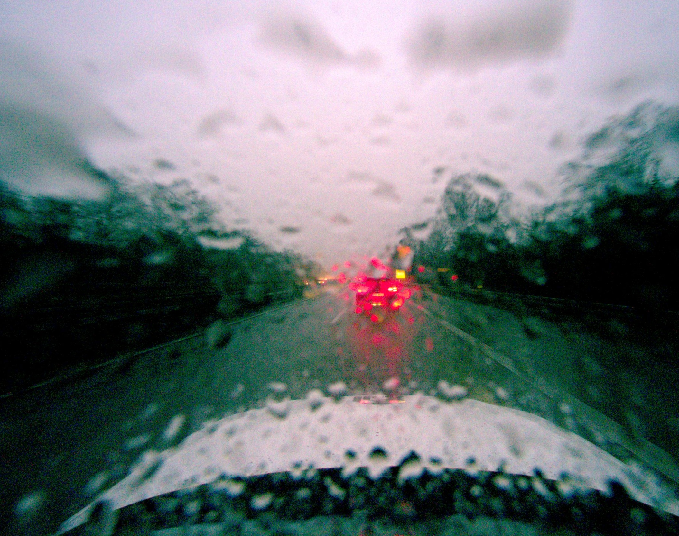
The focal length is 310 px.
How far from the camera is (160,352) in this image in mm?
7209

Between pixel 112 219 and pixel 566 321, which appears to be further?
pixel 566 321

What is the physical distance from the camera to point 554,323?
31.8 feet

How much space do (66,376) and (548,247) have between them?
21466mm

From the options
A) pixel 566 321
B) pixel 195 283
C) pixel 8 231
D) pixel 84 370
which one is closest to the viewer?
pixel 84 370

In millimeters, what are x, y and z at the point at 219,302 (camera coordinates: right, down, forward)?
(-5316, 1584, 14918)

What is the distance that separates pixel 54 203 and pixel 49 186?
1.17 feet

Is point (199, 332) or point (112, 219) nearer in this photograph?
point (112, 219)

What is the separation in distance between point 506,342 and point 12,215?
10795 mm

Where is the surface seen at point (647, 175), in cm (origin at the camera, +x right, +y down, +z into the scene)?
(675, -200, 614)

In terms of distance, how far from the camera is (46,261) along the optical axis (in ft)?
24.4

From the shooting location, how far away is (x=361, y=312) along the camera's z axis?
1191 centimetres

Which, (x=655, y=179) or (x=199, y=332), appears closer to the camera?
(x=655, y=179)

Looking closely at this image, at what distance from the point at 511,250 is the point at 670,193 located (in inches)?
799

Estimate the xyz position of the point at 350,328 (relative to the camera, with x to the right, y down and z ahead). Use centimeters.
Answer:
(50, 225, 1172)

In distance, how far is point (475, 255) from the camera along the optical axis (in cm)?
5322

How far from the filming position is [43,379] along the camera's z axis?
5314 millimetres

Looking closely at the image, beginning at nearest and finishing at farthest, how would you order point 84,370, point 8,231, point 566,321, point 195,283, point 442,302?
point 84,370 < point 8,231 < point 566,321 < point 195,283 < point 442,302

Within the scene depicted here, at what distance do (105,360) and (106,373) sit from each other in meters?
1.11

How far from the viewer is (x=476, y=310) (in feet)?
61.0

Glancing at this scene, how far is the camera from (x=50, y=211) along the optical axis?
291 inches

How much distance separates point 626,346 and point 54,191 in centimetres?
1270

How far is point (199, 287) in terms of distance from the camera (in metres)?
13.9
